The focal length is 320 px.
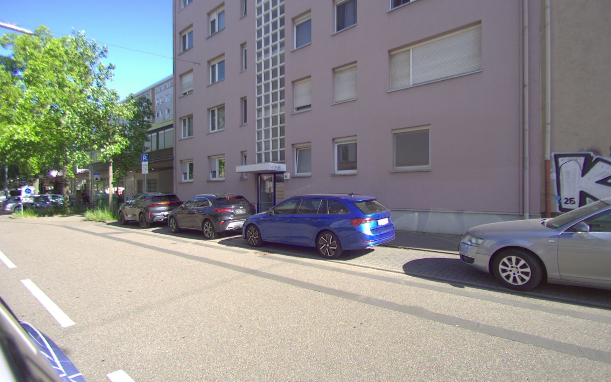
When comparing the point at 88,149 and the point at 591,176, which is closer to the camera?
the point at 591,176

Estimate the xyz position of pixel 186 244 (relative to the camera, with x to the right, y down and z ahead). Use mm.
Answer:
(-3530, 1649, 9825)

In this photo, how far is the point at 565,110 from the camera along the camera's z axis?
7970mm

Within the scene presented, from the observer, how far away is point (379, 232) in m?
7.13

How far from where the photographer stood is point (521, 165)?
8501 mm

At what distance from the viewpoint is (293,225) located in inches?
316

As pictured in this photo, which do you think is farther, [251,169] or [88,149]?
[88,149]

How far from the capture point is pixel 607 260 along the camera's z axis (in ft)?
14.0

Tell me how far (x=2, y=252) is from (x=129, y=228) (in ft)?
22.3

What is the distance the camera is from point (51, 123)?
24885mm

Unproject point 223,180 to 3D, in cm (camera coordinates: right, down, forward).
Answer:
(-433, -51, 1791)

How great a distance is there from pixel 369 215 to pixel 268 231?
9.87ft

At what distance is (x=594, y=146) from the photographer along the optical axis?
25.0 feet

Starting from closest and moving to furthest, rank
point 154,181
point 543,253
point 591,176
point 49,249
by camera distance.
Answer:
1. point 543,253
2. point 591,176
3. point 49,249
4. point 154,181

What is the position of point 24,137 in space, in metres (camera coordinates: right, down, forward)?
(-17.65, -3.22, 20.26)

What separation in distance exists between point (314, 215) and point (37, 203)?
2633cm

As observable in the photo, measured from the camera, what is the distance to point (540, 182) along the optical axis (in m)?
8.25

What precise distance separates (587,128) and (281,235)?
7.91m

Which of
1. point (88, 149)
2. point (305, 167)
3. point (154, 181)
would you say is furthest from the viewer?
point (154, 181)

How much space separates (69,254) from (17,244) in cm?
357

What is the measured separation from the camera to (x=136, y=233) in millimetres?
12989

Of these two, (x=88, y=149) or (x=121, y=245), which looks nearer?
(x=121, y=245)

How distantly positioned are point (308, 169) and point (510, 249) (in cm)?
934
